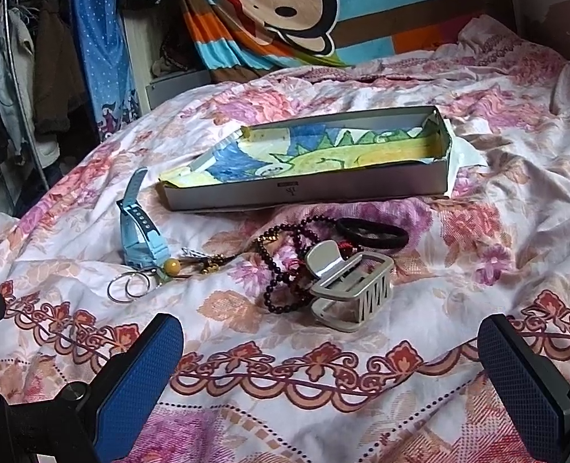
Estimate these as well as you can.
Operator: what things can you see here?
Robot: i can see a shallow box lined with a colourful drawing, a light blue watch, some keyrings, dark beads, a black band and a hair clip on a flowered bedspread.
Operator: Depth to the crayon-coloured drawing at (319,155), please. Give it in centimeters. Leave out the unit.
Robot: 49.1
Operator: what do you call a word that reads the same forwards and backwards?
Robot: a palindrome
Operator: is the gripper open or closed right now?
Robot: the gripper is open.
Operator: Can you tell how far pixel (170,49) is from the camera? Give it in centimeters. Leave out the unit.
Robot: 154.3
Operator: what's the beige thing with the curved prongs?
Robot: it's a claw-style hair clip.
